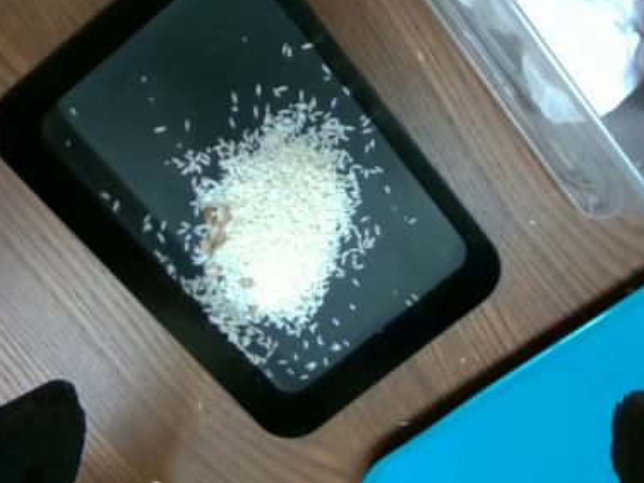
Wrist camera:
Which vertical adjustment, up or down in the camera picture, aims the jaws straight at the black tray at (184,43)?
Up
Tell me the sideways offset of the black tray at (184,43) relative to the end effector. Report lengths in centimeters.
Left by 10.4 cm
After a 41 cm push forward along its pointing axis, is the end effector still shy of the black tray at (184,43)?
No
